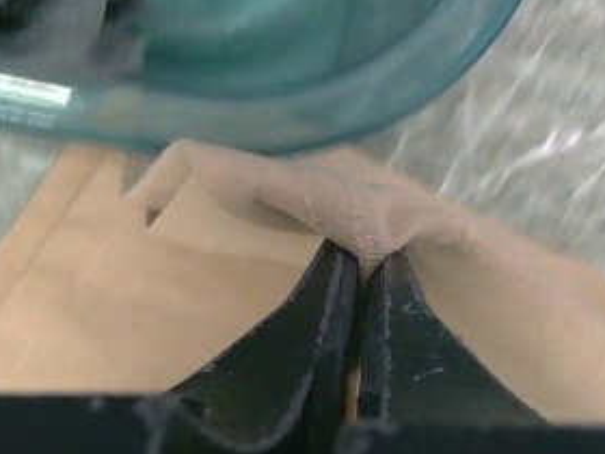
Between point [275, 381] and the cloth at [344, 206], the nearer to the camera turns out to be point [275, 381].
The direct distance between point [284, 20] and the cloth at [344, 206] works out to 131 mm.
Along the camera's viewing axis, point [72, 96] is 168 mm out.
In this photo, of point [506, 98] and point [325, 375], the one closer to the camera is point [325, 375].
